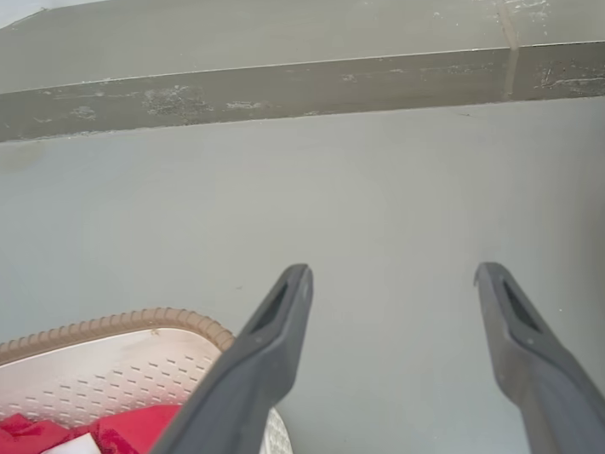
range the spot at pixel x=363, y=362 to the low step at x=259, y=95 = 14.3 inches
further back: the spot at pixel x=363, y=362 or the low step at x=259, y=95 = The low step at x=259, y=95
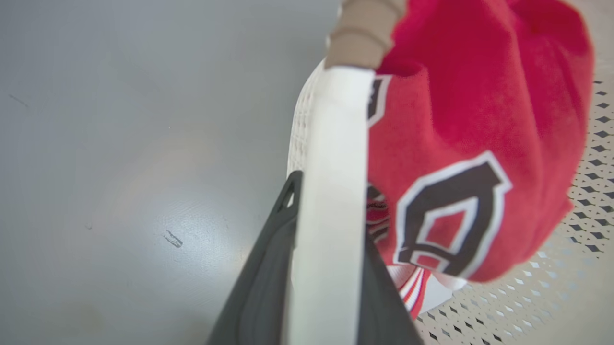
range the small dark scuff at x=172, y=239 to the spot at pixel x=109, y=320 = 3.2 inches
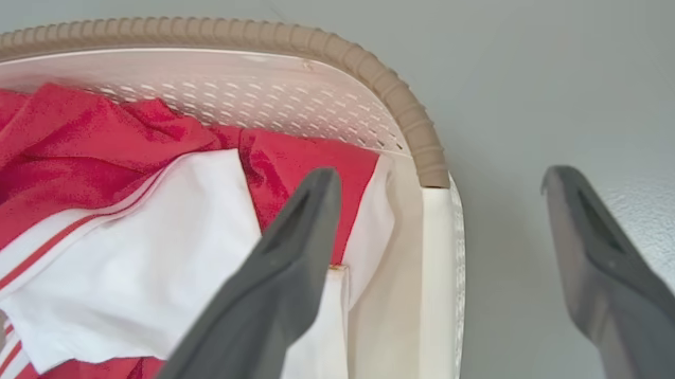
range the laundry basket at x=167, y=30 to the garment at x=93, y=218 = 4.0 inches
